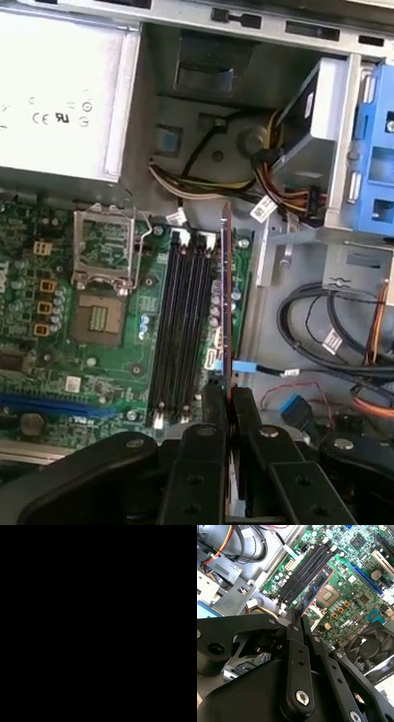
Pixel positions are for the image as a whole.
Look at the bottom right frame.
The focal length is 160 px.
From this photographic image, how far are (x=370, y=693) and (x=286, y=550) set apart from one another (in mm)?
275

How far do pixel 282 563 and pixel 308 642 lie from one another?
9.61 inches

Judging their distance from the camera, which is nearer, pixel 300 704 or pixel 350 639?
pixel 300 704

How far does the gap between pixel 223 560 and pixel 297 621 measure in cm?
21.8

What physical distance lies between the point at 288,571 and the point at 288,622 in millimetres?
222

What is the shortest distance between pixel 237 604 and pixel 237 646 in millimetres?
183

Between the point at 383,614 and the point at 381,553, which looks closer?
the point at 381,553

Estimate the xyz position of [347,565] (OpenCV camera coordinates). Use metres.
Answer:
(0.103, -0.116, 0.324)

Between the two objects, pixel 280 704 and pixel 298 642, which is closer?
pixel 280 704

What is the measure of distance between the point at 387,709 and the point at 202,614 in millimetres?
215

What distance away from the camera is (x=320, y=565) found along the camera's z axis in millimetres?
319

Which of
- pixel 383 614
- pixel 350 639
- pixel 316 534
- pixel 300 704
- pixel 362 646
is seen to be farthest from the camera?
pixel 350 639

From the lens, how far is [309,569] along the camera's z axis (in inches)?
12.73

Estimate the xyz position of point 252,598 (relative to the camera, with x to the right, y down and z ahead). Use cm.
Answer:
(-9.1, -5.2, 34.3)

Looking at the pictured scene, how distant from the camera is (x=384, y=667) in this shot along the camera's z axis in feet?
0.890

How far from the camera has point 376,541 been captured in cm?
30.5

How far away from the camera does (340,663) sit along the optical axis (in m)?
0.109

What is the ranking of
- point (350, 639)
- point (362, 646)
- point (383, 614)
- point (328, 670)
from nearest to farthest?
point (328, 670) → point (362, 646) → point (383, 614) → point (350, 639)

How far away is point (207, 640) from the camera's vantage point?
0.069 m

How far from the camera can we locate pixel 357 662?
310mm

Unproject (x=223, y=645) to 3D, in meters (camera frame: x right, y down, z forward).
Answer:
(-0.032, 0.010, 0.071)

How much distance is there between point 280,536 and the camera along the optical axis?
305 mm

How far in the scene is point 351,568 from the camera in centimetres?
32.7
